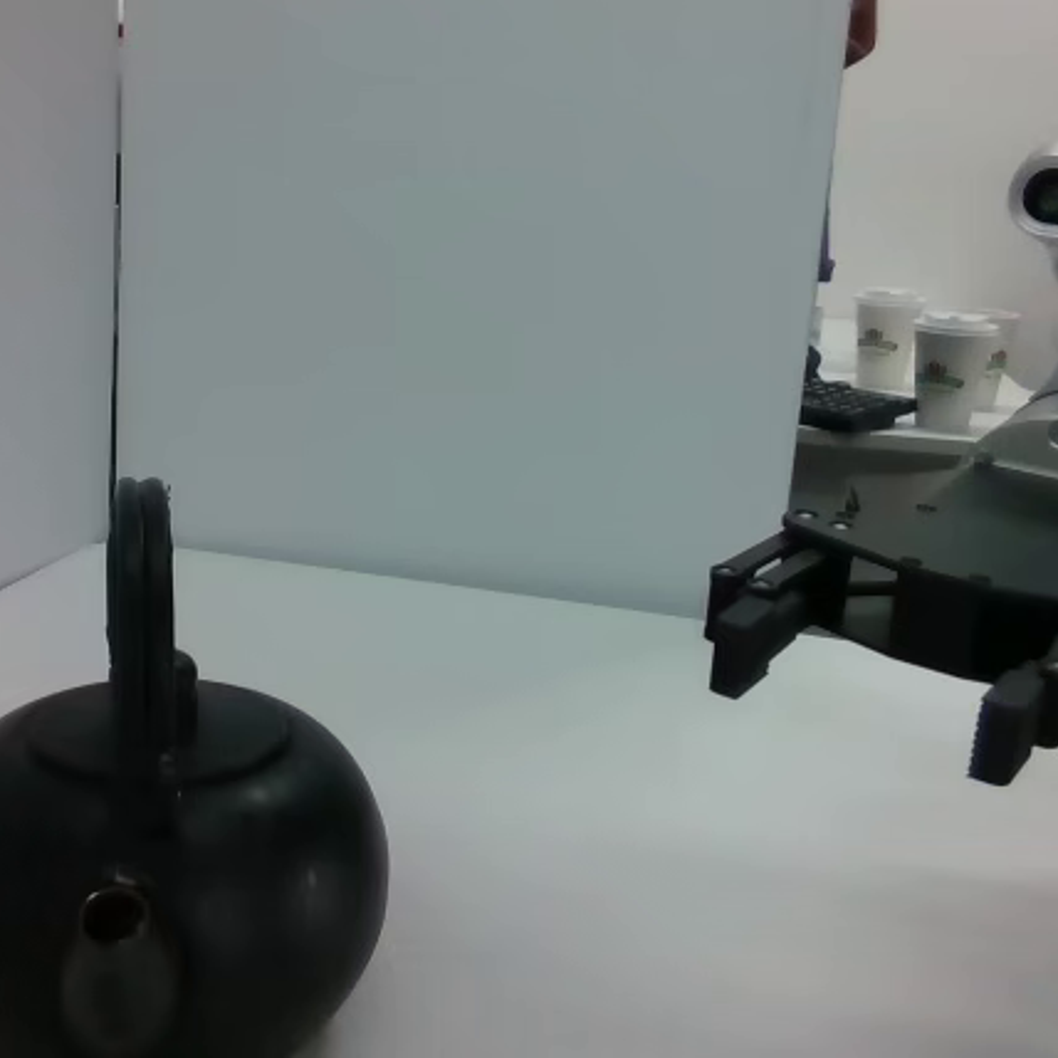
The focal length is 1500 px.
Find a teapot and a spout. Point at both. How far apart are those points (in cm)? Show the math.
Teapot: at (152, 859), depth ≈ 36.6 cm
Spout: at (117, 982), depth ≈ 35.5 cm
Gap across the image ≈ 2.7 cm
Depth gap = 36.6 − 35.5 = 1.1 cm
Total distance = √(gap across the image² + depth gap²) = √(2.7² + 1.1²) = 2.9 cm
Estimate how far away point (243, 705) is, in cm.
43.4
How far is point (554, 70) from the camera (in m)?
0.82
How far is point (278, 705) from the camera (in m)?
0.44
